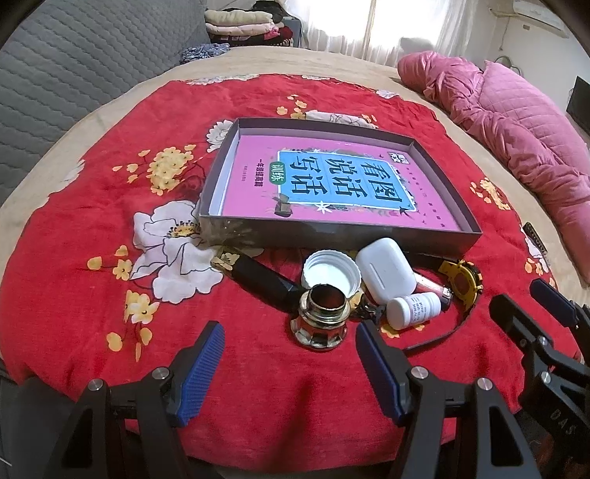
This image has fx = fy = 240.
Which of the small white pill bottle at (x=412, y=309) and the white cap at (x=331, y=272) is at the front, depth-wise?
small white pill bottle

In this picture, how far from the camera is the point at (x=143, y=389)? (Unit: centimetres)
5.7

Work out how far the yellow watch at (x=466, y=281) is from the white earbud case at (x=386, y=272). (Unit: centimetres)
9.6

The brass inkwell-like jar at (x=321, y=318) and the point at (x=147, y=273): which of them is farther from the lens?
point at (x=147, y=273)

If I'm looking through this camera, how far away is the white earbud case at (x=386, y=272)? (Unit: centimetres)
20.0

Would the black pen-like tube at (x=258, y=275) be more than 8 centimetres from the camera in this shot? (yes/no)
yes

